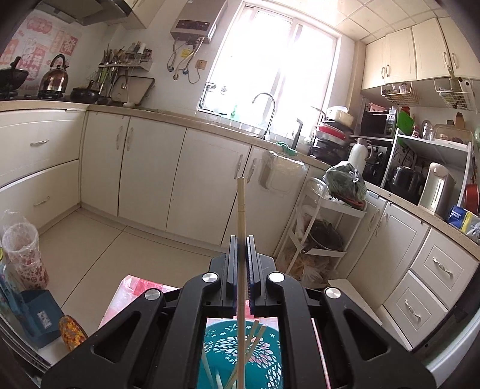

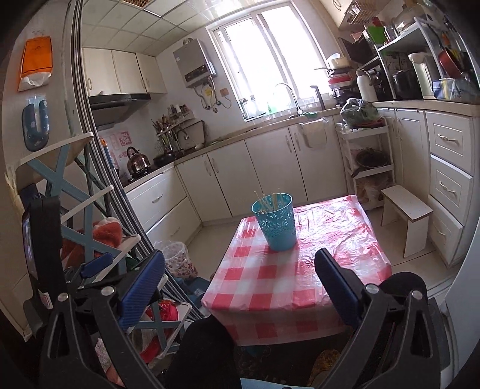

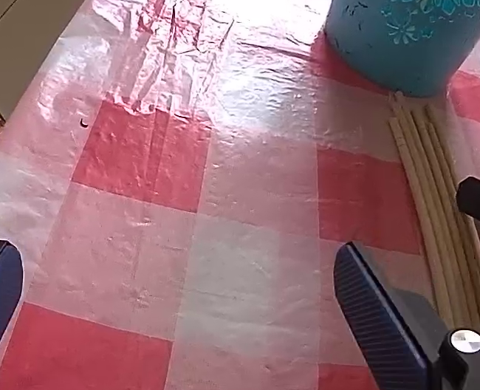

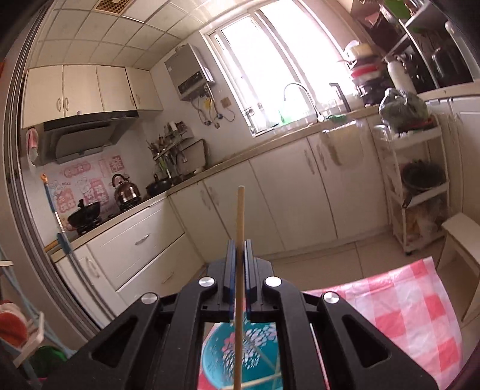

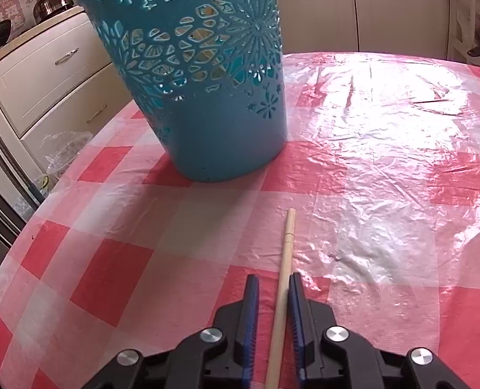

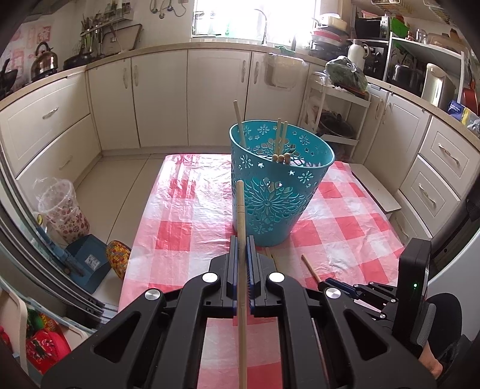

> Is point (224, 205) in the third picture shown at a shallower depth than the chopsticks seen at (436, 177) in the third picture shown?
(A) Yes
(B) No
(A)
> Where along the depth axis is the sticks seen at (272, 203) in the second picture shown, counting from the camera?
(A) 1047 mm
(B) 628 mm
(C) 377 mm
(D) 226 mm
(B)
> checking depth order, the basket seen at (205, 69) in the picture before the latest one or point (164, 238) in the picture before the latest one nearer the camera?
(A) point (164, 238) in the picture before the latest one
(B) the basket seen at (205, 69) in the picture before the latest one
(B)
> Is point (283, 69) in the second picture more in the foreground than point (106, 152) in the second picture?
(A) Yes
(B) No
(B)
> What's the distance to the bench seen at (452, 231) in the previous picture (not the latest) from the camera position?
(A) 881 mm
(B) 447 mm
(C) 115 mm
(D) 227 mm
(C)
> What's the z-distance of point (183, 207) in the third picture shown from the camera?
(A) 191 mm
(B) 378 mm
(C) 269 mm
(A)
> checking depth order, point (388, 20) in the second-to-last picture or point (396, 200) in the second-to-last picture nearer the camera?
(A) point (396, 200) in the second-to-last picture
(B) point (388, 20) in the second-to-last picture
(A)
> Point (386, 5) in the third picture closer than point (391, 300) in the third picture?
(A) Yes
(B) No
(B)
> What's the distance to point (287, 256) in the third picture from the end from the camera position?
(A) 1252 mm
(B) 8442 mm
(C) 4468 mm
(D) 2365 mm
(A)
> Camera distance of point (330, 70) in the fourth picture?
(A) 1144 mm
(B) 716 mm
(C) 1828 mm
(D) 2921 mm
(A)
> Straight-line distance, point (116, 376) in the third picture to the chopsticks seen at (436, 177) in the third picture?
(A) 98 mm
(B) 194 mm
(B)
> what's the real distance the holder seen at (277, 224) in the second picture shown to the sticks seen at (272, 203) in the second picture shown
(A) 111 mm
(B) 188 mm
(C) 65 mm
(A)
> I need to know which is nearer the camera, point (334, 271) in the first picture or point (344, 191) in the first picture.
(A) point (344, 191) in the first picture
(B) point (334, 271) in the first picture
(A)
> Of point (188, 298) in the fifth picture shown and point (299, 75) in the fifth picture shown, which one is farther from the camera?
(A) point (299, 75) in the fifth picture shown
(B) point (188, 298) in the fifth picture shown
(A)
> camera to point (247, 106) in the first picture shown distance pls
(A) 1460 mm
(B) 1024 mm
(A)
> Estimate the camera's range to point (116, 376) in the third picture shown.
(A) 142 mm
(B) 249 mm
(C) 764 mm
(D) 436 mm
(A)
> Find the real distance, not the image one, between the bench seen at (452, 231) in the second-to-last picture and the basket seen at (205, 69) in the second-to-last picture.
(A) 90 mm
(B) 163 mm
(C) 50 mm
(B)
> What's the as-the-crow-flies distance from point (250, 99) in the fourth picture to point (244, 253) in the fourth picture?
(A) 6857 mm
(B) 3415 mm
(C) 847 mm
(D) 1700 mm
(D)
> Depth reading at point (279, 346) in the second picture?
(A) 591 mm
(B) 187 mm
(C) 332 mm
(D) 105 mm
(A)
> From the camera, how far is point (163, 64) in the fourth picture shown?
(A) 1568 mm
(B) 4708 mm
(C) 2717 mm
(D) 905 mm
(A)
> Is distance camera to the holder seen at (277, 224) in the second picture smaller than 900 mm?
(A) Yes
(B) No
(A)
